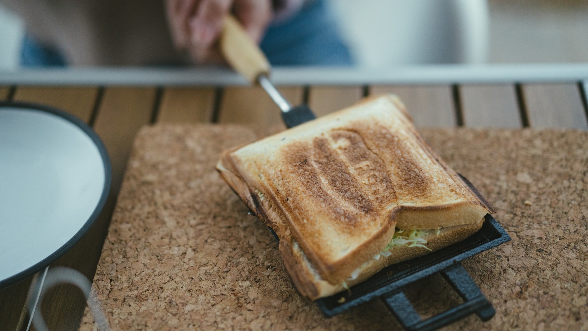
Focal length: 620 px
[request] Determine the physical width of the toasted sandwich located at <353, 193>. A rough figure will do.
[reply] roughly 0.11 m
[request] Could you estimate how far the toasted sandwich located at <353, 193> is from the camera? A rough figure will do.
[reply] roughly 0.35 m
